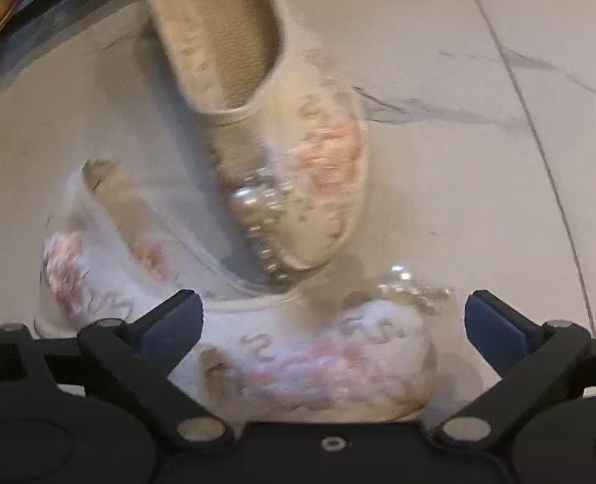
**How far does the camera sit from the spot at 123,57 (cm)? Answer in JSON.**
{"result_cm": 31}

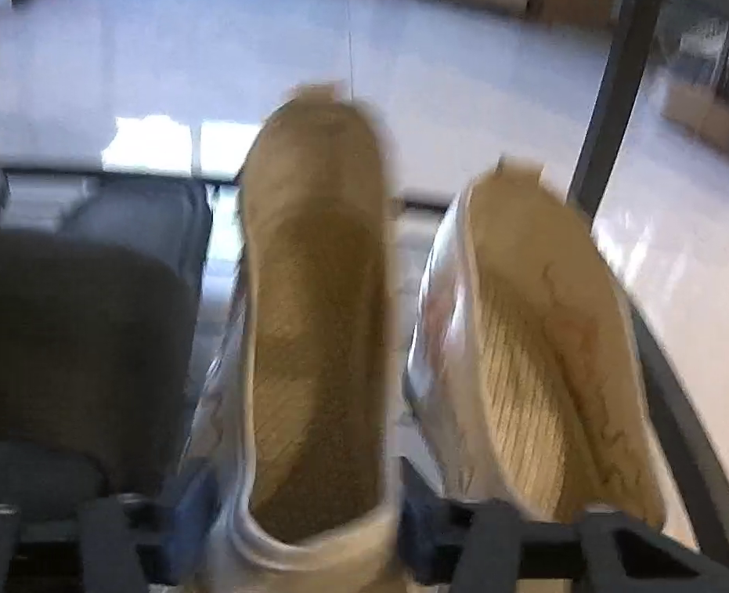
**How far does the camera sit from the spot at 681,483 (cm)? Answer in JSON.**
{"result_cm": 24}

